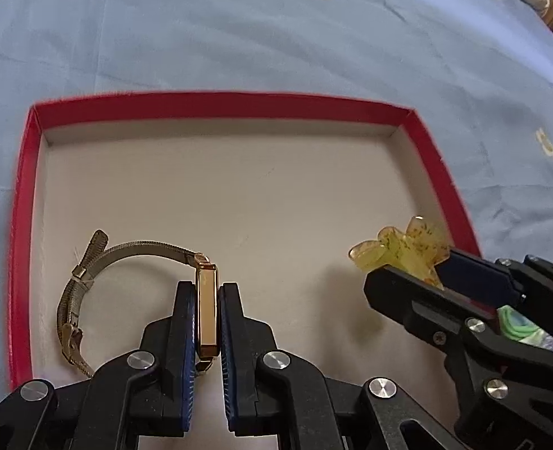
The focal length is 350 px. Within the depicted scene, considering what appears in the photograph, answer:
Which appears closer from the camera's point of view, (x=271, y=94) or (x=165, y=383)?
(x=165, y=383)

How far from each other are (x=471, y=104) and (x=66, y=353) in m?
0.346

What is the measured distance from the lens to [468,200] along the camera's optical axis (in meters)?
0.220

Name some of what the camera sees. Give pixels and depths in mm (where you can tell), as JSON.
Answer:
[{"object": "red-rimmed box", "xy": [22, 195], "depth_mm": 108}, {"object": "blue flowered bedsheet", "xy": [166, 4], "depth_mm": 200}, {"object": "mesh band", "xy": [87, 279]}, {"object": "wristwatch", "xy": [206, 313], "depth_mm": 108}]

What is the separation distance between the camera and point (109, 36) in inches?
6.87

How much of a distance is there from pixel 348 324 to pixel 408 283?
0.144 feet

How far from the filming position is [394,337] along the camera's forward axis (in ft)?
0.522

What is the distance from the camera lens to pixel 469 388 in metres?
0.081

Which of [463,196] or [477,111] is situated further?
[477,111]

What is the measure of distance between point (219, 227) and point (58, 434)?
4.27 inches

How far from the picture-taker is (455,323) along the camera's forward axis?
0.104 meters

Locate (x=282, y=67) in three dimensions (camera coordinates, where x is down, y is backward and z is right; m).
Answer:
(-0.100, -0.207, 0.007)

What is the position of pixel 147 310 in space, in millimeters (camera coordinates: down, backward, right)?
(34, -128, -50)

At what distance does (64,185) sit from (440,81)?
0.980 ft

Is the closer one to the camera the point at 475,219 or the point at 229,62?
the point at 229,62

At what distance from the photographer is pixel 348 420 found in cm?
7.0

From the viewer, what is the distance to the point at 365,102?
18.4 cm

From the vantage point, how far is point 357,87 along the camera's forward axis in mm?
223
